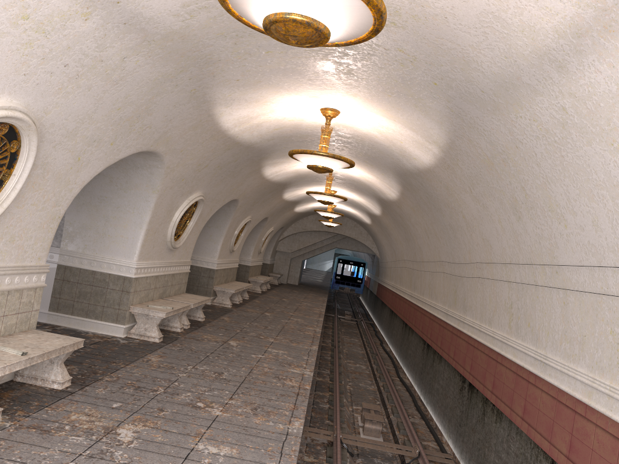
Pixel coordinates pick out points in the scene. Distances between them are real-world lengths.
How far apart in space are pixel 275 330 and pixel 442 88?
26.0 ft

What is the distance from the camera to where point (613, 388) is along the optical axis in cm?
435

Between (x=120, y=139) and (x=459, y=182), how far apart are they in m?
4.58

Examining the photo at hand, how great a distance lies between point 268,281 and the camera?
23.6m

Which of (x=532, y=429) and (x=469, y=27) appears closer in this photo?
(x=469, y=27)

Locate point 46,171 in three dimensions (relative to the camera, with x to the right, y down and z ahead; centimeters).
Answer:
(-262, -60, 535)

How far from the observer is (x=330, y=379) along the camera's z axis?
12.6 metres

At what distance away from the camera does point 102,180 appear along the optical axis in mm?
8420

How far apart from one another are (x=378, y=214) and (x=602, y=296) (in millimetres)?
13591

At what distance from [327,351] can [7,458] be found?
13.0m

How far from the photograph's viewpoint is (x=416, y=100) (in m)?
6.25

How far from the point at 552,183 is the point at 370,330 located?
1925 centimetres

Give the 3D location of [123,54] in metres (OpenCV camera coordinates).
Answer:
(-1.68, -1.60, 4.84)

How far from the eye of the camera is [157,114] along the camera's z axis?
20.9 ft

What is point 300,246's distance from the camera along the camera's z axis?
28.1 metres

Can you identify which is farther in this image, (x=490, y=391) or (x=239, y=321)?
(x=239, y=321)

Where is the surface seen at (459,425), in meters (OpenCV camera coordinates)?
(2.51, 3.24, 8.99)

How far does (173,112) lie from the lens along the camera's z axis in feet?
21.6

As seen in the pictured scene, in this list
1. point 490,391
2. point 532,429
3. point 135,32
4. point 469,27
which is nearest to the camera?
point 469,27

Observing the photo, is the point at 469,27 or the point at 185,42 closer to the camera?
the point at 469,27

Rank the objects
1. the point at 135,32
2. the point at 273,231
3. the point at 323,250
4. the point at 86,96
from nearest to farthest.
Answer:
the point at 135,32 → the point at 86,96 → the point at 273,231 → the point at 323,250

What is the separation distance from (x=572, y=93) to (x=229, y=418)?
4.41 meters

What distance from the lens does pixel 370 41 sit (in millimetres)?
5203
